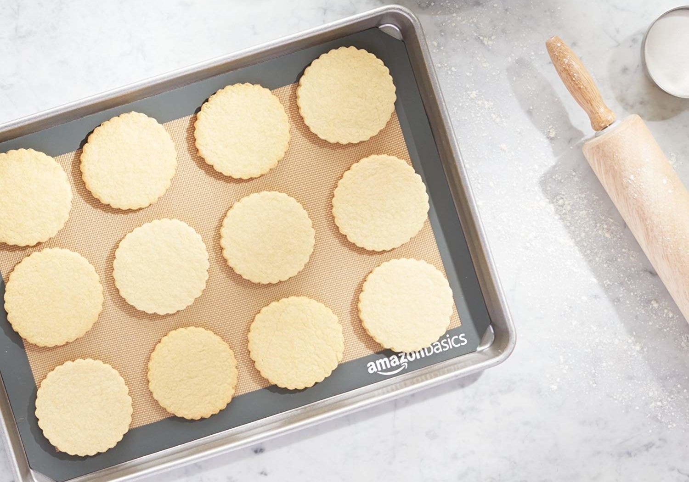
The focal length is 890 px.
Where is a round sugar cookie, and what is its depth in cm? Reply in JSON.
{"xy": [346, 96], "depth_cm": 81.5}
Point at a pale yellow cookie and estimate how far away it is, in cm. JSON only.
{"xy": [53, 297], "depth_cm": 80.0}
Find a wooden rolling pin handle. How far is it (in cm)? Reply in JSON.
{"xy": [579, 83], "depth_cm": 80.0}
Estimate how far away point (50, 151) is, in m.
0.806
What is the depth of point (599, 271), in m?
0.852
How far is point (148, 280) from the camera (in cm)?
80.3
